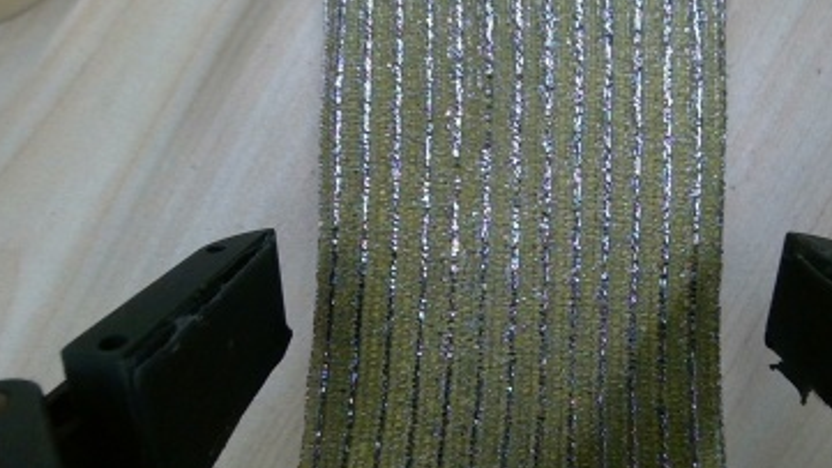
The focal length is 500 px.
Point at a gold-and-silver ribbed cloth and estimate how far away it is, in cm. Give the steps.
Pixel: (515, 374)
Endpoints: (321, 223), (720, 223)
Span in the image = 720 - 321 = 399 px
Physical span ≈ 8.5 cm
Depth = focal length * physical span / span in the image = 500 * 8.5 / 399 = 10.7 cm
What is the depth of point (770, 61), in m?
0.120
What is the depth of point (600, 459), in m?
0.097
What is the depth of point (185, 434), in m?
0.064
